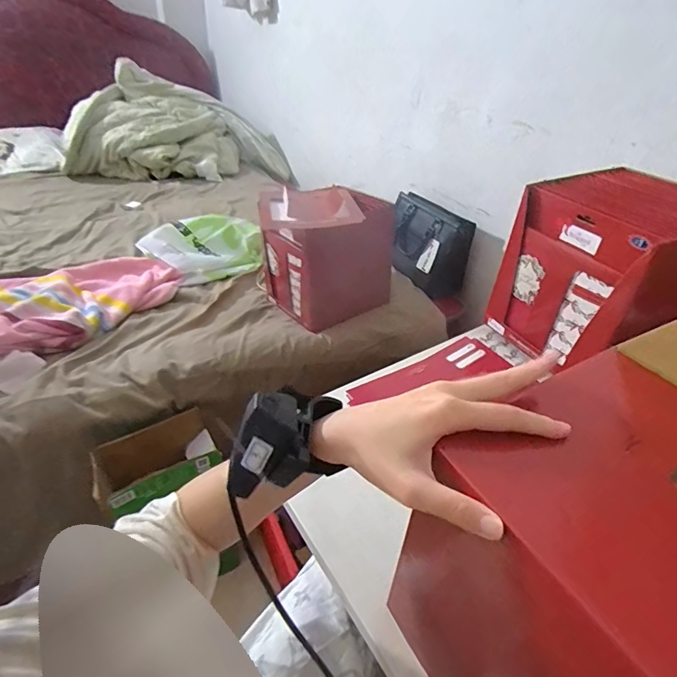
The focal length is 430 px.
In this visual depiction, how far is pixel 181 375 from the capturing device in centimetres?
79.8

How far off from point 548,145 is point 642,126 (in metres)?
0.183

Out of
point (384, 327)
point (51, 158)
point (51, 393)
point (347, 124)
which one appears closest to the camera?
point (51, 393)

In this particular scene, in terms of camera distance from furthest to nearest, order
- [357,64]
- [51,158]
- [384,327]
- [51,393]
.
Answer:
[51,158], [357,64], [384,327], [51,393]

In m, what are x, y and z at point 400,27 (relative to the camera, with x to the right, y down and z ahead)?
(0.164, -0.830, 1.151)

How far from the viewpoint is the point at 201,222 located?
1.222m

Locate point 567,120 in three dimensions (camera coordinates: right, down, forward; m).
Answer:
(0.460, -0.437, 0.867)

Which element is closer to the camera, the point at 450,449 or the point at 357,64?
the point at 450,449

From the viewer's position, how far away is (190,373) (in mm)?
806

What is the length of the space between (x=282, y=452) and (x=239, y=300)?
0.828 meters

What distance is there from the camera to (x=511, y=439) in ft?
0.919

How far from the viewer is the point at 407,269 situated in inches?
45.85

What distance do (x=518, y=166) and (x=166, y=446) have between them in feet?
3.141

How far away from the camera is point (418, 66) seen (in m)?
1.126

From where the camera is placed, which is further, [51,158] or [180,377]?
[51,158]

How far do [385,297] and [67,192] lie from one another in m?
1.322

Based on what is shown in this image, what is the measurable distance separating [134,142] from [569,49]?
4.816ft

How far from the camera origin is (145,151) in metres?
1.637

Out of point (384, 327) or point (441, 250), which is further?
point (441, 250)

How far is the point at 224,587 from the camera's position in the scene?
2.923 feet

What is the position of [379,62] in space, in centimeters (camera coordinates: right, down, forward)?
(11.9, -80.1, 125.6)

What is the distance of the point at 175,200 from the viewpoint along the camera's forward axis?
1591mm

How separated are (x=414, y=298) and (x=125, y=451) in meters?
0.735
